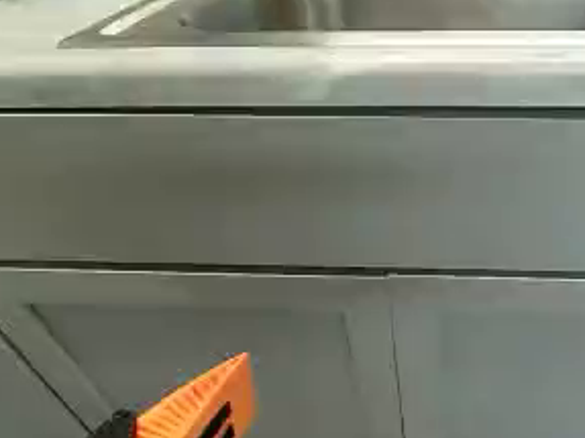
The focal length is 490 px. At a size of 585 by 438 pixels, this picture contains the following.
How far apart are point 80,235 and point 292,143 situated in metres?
0.24

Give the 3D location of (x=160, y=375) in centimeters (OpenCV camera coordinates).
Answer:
(-16.0, 20.1, 68.0)

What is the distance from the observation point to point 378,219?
0.43 m

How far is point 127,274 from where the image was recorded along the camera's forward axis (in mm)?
560

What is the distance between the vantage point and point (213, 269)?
0.53 m

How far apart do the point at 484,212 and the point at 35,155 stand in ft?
1.24

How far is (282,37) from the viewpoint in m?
0.42

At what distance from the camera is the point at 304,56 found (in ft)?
1.24

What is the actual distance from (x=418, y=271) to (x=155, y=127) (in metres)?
0.25

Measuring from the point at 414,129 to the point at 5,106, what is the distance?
12.59 inches

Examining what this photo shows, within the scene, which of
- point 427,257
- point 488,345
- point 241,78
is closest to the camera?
point 241,78

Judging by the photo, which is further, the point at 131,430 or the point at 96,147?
the point at 96,147

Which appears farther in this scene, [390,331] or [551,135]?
[390,331]

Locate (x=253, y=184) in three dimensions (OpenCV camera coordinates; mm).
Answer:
(-29, -28, 446)

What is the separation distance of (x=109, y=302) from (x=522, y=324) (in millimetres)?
445

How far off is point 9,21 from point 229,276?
0.997 ft

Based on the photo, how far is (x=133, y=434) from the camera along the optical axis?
13.9cm

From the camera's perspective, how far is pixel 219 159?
44.0 cm

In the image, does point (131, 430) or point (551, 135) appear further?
point (551, 135)

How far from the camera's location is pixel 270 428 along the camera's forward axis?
714 mm

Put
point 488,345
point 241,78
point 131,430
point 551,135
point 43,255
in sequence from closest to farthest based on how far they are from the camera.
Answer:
point 131,430 → point 551,135 → point 241,78 → point 488,345 → point 43,255

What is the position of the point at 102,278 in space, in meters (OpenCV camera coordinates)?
(-0.184, 0.063, 0.574)

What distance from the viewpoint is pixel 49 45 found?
46.7 centimetres
